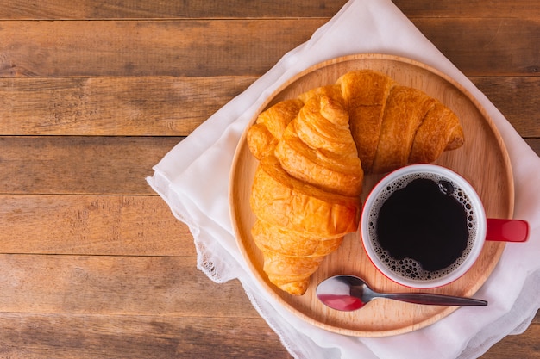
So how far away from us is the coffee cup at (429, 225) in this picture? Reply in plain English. About 51.6 cm from the camera.
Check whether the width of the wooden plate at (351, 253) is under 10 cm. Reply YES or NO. NO
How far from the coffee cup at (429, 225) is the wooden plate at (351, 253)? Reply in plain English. Straight line: 6.5 cm.
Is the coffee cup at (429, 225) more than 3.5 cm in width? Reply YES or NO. YES
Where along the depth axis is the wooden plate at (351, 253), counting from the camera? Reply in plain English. Somewhere near 55.0 cm.
